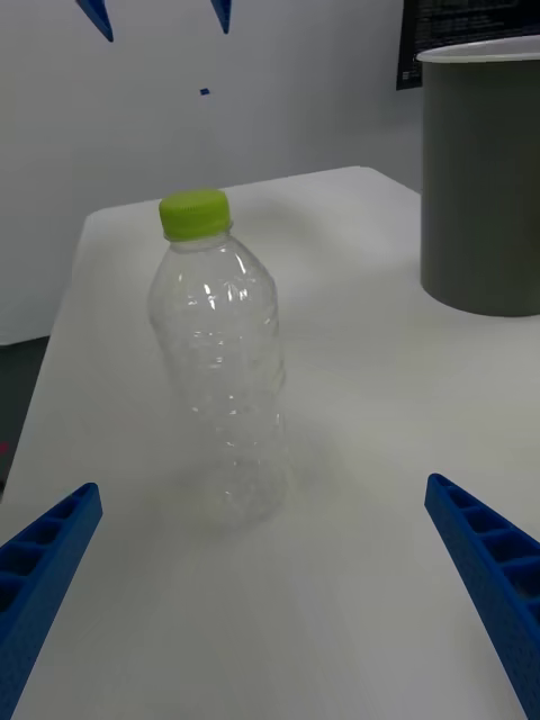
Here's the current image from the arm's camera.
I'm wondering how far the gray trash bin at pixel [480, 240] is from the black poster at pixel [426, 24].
1298 mm.
